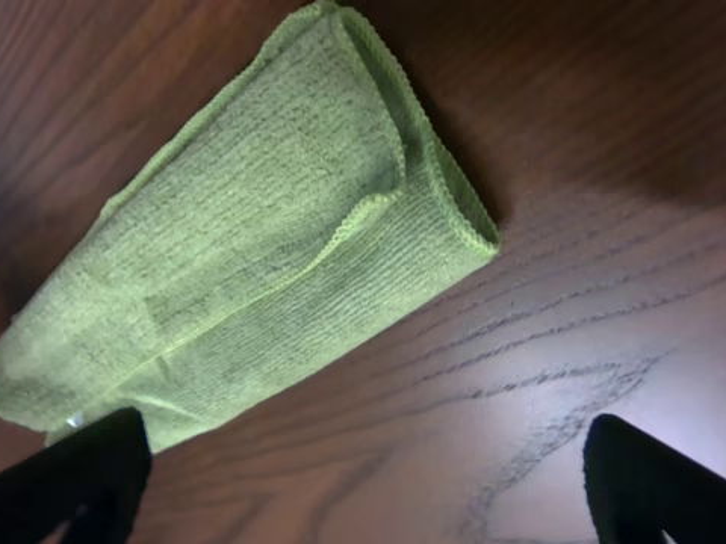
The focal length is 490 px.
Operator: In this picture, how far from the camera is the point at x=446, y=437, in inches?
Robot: Roughly 7.5 inches from the viewpoint.
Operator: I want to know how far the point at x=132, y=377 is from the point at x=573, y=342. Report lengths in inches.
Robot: Somewhere around 8.0 inches.
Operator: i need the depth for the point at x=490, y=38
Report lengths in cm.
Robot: Close to 14.6 centimeters.
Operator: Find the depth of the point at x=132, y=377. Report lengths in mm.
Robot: Roughly 243 millimeters.
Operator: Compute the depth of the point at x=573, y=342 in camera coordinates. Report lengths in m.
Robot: I'd estimate 0.159 meters.
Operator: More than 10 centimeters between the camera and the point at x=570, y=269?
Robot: Yes.
